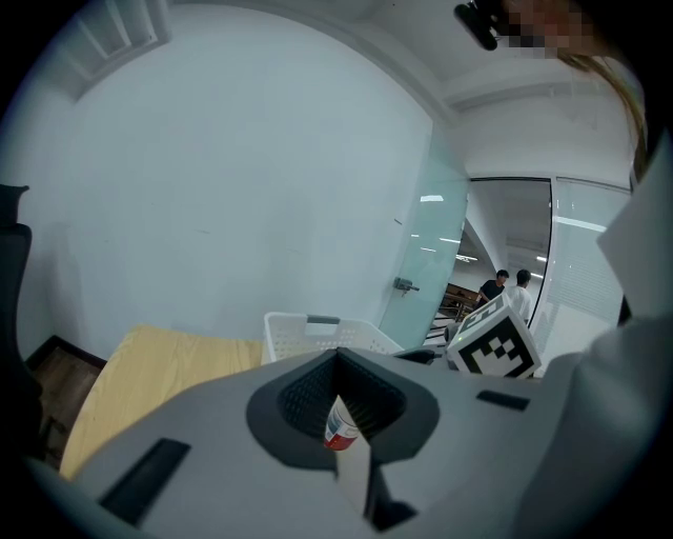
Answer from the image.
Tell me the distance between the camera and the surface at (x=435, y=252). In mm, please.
1264 millimeters.
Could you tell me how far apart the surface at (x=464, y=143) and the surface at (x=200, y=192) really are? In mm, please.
2733 millimeters.
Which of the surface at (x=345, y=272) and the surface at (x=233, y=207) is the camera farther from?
The surface at (x=345, y=272).
